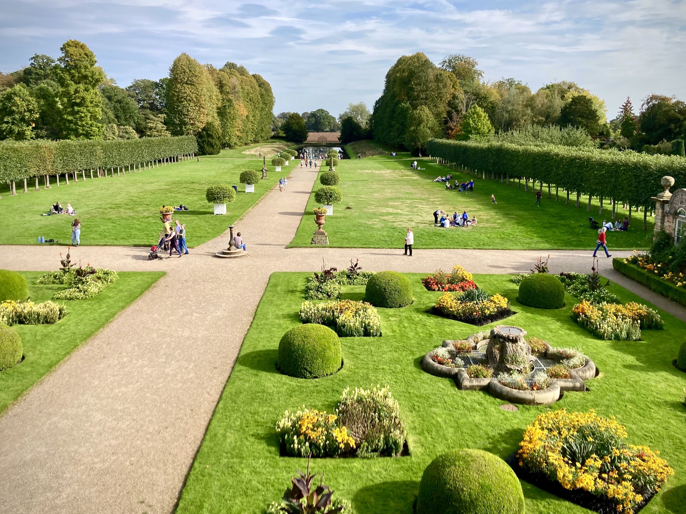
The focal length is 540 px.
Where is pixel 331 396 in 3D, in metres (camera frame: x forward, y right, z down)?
(11.58, -0.24, 3.01)

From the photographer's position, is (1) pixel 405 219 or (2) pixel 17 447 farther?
(1) pixel 405 219

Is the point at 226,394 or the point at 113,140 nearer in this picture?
the point at 226,394

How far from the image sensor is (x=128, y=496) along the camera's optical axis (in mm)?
8413

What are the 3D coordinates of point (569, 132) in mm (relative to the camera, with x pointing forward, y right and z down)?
(60599, 25920, -14231)

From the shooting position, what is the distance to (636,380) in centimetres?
1235

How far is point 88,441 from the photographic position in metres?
9.95

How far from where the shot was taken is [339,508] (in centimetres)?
736

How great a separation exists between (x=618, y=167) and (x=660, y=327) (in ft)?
72.2

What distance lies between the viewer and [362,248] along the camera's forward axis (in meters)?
27.1

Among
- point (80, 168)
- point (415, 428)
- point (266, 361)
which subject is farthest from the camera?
point (80, 168)

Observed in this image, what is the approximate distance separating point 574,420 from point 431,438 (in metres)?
2.57

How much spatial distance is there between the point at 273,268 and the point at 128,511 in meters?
15.2

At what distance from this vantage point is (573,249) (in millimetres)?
27356

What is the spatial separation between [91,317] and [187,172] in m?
53.3

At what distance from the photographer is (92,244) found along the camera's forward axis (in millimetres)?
27406

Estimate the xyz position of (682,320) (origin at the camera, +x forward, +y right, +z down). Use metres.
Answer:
(16.85, 10.83, 2.04)

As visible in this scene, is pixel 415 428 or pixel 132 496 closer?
pixel 132 496

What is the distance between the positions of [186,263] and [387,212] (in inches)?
738

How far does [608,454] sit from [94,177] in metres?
63.0

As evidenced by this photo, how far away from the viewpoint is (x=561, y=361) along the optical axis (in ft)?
43.1

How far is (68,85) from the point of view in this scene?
207 ft

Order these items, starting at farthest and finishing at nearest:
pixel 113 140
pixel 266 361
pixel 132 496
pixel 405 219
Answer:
pixel 113 140
pixel 405 219
pixel 266 361
pixel 132 496
